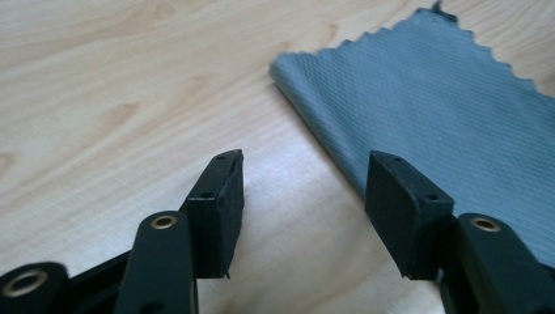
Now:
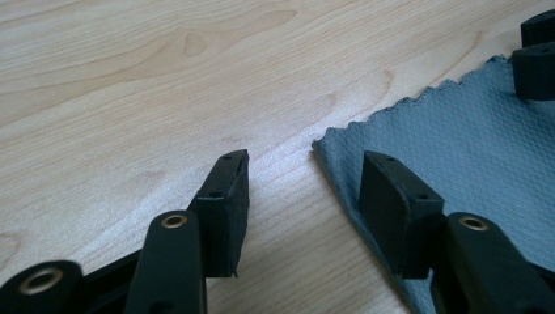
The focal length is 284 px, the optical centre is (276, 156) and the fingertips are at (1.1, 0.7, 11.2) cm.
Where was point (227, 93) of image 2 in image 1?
[195, 45]
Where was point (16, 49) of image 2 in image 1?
[3, 16]
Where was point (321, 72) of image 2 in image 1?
[275, 27]
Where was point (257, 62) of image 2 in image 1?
[219, 21]
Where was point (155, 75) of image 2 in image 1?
[129, 33]
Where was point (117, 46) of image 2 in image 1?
[95, 13]
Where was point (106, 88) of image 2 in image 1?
[86, 44]
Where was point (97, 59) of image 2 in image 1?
[77, 23]
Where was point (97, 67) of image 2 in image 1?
[77, 29]
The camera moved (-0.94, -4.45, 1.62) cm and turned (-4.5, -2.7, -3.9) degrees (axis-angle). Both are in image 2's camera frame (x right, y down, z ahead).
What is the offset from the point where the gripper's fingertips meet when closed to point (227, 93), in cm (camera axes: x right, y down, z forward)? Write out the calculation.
Match in image 1: (195, 45)
Lens distortion: small
Without the rotation = (195, 45) rotated by (4.5, 2.7, 3.9) degrees = (215, 15)
Disparity in y = 15 − 93 = -78 px
Pixels from centre = 15 − 156 = -141 px
Depth = (focal length × move down − pixels from centre × move ahead) ÷ disparity = (284 × (-4.45) − (-141) × 1.62) ÷ (-78) = (-1263.8 − (-228.42)) ÷ (-78) = -1035.38 ÷ (-78) = 13.3 cm
Right of the camera = (x − centre x) × depth ÷ focal length = (227 − 276) × 13.3 ÷ 284 = -2.3 cm
Down from the camera = (y − centre y) × depth ÷ focal length = (93 − 156) × 13.3 ÷ 284 = -3.0 cm
Offset = (right, down, depth) − fingertips = (-2.3, -3.0, 13.3) − (1.1, 0.7, 11.2) = (-3.4, -3.7, 2.1) cm
Between the fingers? no
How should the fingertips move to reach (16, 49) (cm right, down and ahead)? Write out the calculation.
Match in image 1: (3, 16)
Lens distortion: small
Without the rotation = (3, 16) rotated by (4.5, 2.7, 3.9) degrees = (27, -24)
Disparity in y = -24 − 49 = -73 px
Pixels from centre = -24 − 156 = -180 px
Depth = (focal length × move down − pixels from centre × move ahead) ÷ disparity = (284 × (-4.45) − (-180) × 1.62) ÷ (-73) = (-1263.8 − (-291.6)) ÷ (-73) = -972.2 ÷ (-73) = 13.3 cm
Right of the camera ≈ -12.3 cm
Down from the camera ≈ -5.1 cm
Offset = (right, down, depth) − fingertips = (-12.3, -5.1, 13.3) − (1.1, 0.7, 11.2) = (-13.4, -5.8, 2.1) cm
Between the fingers? no
